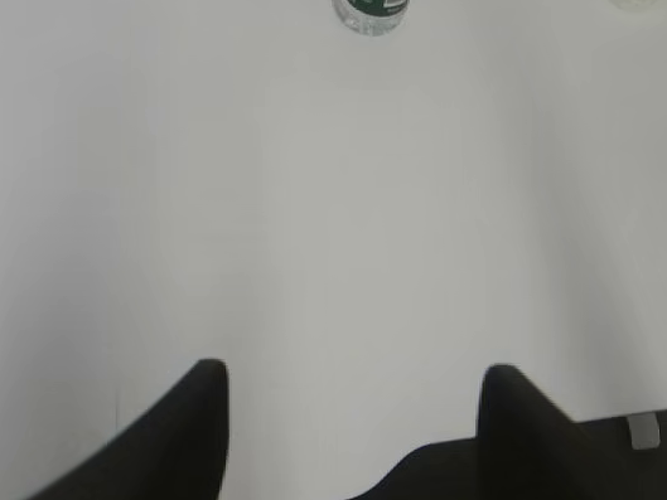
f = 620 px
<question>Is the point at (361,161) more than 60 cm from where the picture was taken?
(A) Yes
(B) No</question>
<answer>B</answer>
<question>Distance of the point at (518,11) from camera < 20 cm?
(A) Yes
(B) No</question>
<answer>B</answer>
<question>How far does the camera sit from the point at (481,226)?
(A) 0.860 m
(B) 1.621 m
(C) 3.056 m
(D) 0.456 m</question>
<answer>D</answer>
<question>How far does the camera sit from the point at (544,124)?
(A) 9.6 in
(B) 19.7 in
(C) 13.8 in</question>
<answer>B</answer>
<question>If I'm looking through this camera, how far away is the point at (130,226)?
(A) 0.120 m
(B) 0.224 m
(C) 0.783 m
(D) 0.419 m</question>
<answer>D</answer>
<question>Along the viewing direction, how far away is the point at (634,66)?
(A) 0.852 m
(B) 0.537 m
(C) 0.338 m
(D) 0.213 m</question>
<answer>B</answer>
